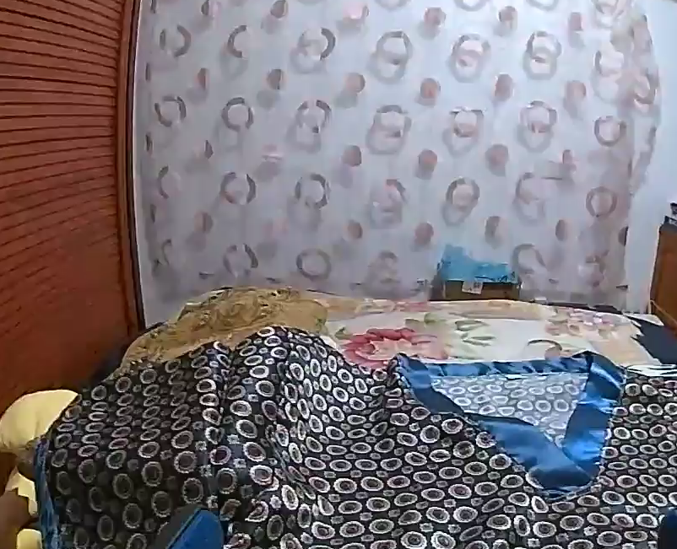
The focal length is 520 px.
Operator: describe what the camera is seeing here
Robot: A bedroom scene with a dark, circle-patterned satin garment with blue trim spread over a bed, and a pale curtain with ring designs behind it.
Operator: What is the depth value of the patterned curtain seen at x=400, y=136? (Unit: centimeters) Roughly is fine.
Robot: Looks like 213 centimeters.
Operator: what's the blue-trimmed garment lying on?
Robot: It's lying on the bed.
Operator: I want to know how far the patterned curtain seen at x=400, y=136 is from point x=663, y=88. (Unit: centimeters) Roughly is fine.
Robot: Straight line: 123 centimeters.
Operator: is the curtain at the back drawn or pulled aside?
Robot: drawn
